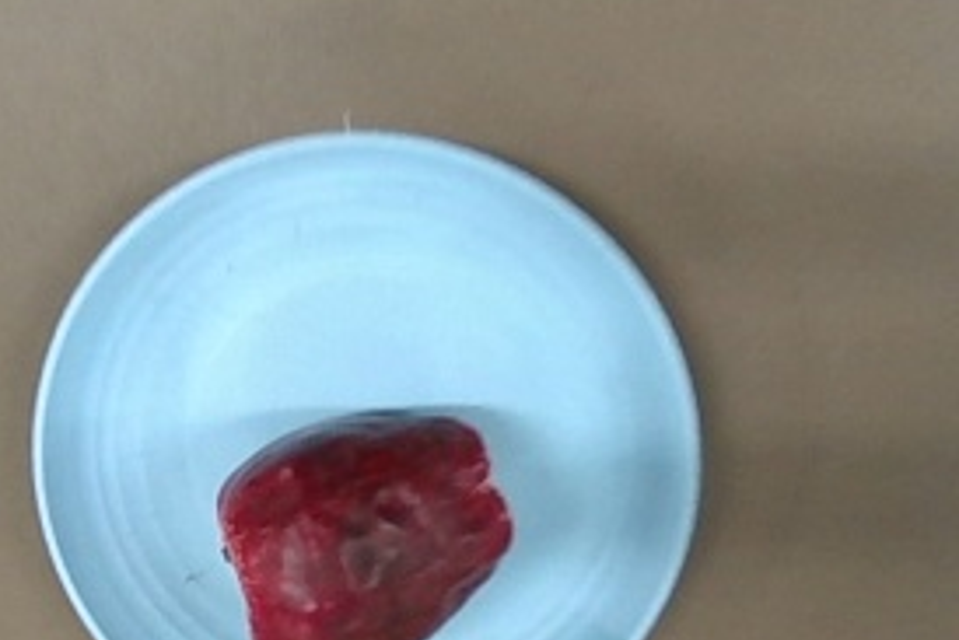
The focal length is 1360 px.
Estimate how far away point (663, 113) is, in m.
0.411
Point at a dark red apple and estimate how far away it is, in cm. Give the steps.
Location: (369, 519)
Opposite edges: (244, 584), (503, 497)
Size in the image = √((503 - 244)² + (584 - 497)²) = 273 px
Physical size ≈ 7.7 cm
Depth = focal length × physical size / size in the image = 1360 × 7.7 / 273 = 38.4 cm
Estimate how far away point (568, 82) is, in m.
0.410
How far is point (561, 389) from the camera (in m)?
0.423
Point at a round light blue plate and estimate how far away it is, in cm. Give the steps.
Location: (330, 274)
Opposite edges: (33, 454), (698, 454)
Size in the image = 698 - 33 = 665 px
Physical size ≈ 20.1 cm
Depth = focal length × physical size / size in the image = 1360 × 20.1 / 665 = 41.1 cm
